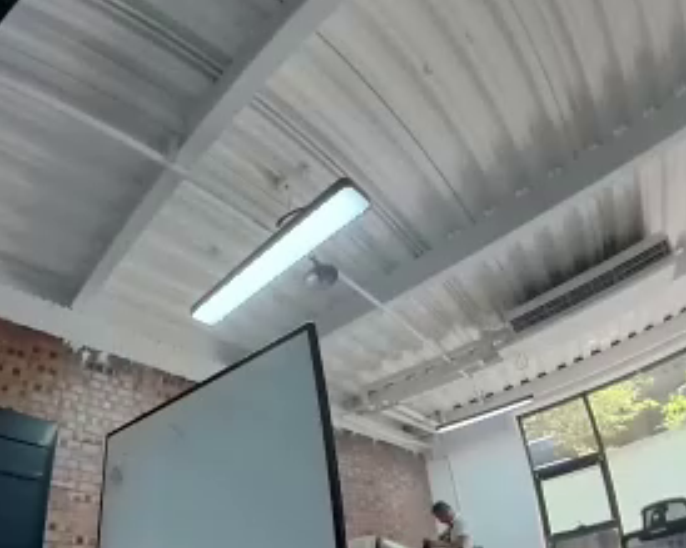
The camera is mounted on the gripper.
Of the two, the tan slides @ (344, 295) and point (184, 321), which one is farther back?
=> This photo doesn't show any tan slides.
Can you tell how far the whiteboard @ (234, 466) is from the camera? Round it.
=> About 0.8 m
